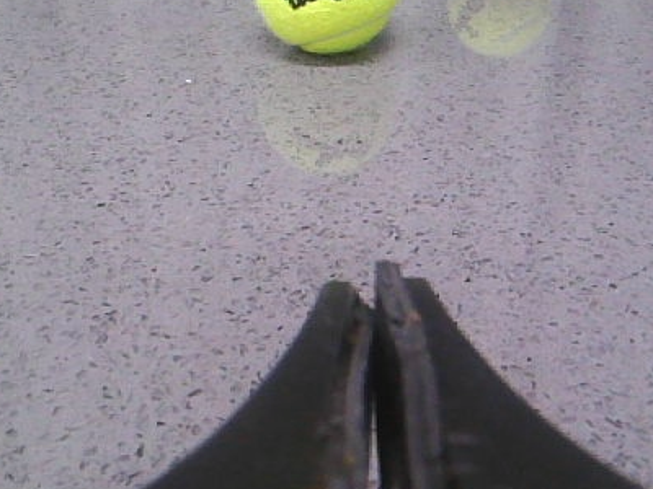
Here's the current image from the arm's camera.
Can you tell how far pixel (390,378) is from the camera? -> I'd say 10.3cm.
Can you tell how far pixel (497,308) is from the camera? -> I'd say 22.1cm.
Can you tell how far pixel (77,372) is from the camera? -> I'd say 20.6cm.
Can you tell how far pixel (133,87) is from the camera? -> I'd say 34.3cm.
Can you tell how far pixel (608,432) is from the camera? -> I'd say 18.6cm.
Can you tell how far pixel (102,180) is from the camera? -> I'd say 28.0cm.
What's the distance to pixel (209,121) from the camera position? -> Around 31.7cm.
